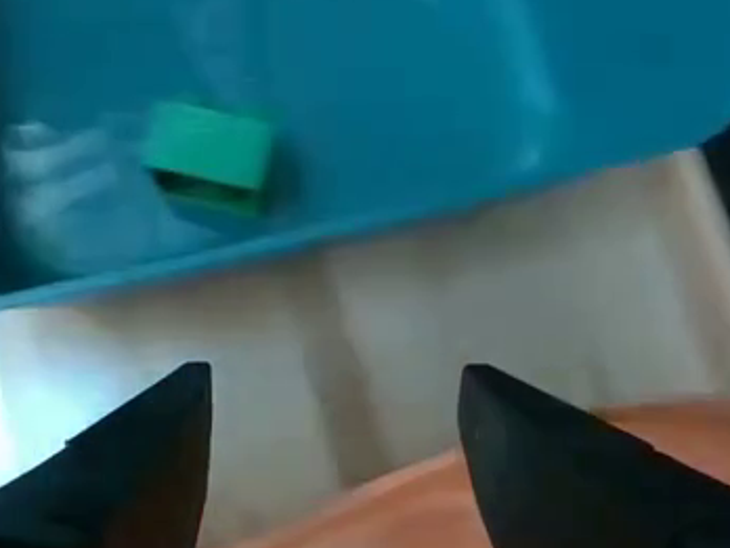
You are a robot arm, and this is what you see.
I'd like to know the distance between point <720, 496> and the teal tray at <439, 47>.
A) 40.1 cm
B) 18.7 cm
B) 18.7 cm
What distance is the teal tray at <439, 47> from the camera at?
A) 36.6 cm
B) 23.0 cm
B) 23.0 cm
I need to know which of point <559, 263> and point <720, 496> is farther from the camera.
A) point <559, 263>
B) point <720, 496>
A) point <559, 263>
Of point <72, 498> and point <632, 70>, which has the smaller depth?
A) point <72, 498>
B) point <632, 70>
A) point <72, 498>
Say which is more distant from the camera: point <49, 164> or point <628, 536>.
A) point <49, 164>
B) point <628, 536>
A) point <49, 164>
